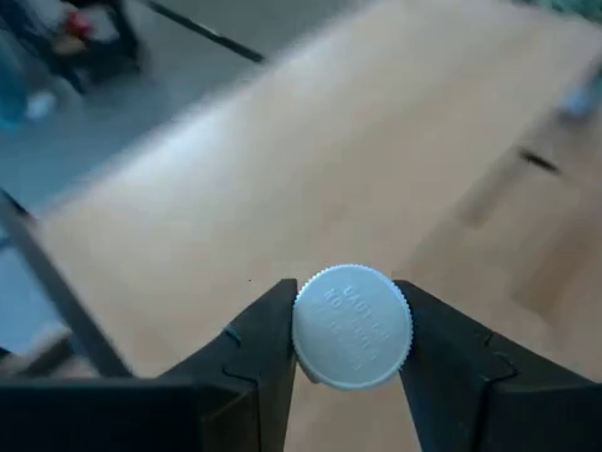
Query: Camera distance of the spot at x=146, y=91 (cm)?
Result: about 218.3 cm
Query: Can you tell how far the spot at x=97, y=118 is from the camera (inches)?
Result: about 82.4 in
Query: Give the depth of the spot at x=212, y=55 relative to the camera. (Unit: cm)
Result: about 230.1 cm
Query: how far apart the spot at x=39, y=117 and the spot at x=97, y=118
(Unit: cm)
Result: about 35.0 cm
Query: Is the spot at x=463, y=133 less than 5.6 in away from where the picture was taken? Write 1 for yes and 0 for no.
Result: 0
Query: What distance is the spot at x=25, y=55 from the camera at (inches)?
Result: about 94.2 in
